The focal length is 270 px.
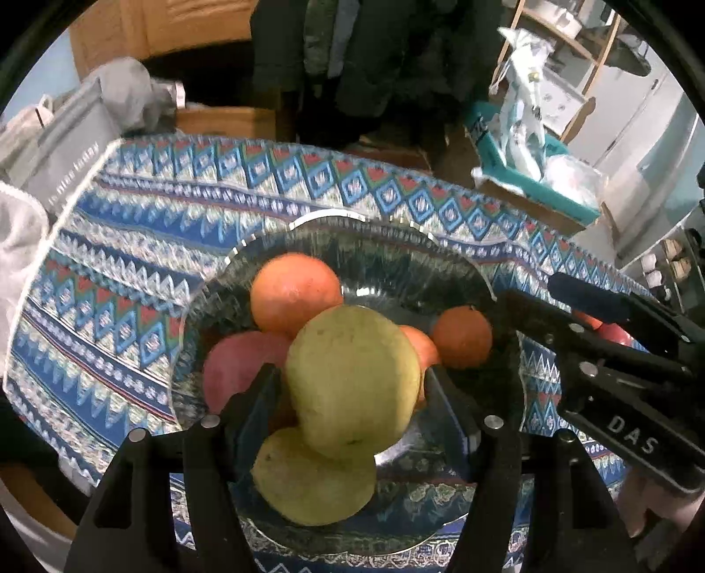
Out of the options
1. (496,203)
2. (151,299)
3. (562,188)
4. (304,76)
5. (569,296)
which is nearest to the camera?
(569,296)

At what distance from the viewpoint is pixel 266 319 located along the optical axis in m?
0.171

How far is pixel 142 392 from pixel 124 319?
73 mm

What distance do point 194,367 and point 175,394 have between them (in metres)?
0.024

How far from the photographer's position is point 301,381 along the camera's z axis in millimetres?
98

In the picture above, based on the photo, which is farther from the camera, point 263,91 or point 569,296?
point 263,91

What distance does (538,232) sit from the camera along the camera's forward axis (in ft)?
0.912

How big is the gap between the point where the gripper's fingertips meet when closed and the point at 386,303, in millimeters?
103

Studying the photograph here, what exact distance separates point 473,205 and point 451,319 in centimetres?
17.2

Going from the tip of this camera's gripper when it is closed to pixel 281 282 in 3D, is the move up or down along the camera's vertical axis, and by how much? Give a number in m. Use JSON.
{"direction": "up", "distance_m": 0.044}

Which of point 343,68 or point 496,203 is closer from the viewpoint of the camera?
point 496,203

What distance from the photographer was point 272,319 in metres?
0.170

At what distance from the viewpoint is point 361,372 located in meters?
0.094

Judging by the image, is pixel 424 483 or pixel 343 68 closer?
pixel 424 483

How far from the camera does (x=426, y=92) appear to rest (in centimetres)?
42.7

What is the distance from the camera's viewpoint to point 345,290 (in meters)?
0.231

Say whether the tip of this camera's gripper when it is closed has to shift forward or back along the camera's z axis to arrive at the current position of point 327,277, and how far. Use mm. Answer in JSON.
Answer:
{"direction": "forward", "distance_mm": 54}

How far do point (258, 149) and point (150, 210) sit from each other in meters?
0.142

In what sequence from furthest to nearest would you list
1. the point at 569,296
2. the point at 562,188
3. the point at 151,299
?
the point at 562,188 > the point at 151,299 > the point at 569,296

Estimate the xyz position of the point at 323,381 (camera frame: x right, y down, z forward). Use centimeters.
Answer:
(-1.0, 3.1, 9.4)

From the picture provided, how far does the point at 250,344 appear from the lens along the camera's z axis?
0.460 feet

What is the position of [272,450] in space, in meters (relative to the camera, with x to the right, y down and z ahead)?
(-0.038, 0.073, 0.111)

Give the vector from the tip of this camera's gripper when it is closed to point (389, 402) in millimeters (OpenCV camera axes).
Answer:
(15, 4, -36)

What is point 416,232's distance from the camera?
0.687ft

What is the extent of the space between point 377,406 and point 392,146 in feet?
2.484

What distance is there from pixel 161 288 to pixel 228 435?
0.676 ft

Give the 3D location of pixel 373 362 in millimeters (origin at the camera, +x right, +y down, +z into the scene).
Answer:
(8, 24, 95)
